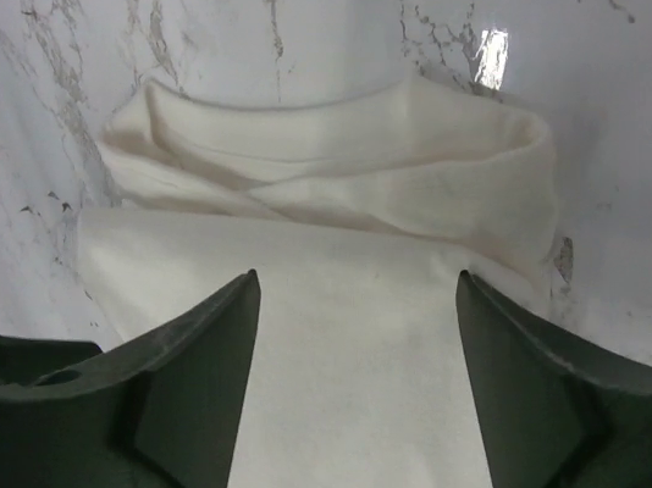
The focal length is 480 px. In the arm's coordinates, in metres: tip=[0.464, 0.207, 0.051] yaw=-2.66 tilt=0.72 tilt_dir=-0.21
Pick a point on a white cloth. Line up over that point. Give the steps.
White cloth: pixel (360, 203)
Going straight down, the gripper lands at: (382, 265)
Error right in the picture ≈ -0.014 m
Error up in the picture ≈ 0.016 m
Picture right, in the arm's axes = (cos(yaw), sin(yaw)) = (cos(-2.66), sin(-2.66)) = (-0.886, -0.463)
Picture up, in the arm's axes = (-sin(yaw), cos(yaw)) = (0.463, -0.886)
Move = error right × picture right + error up × picture up = -0.014 × (-0.886, -0.463) + 0.016 × (0.463, -0.886) = (0.020, -0.008) m
Goal = tip + move = (0.464, 0.207) + (0.020, -0.008) = (0.484, 0.199) m
Length of the move = √(0.020² + (-0.008)²) = 0.022 m
Lined up before moving (within 0.02 m)? 0.022 ≥ 0.02, so no
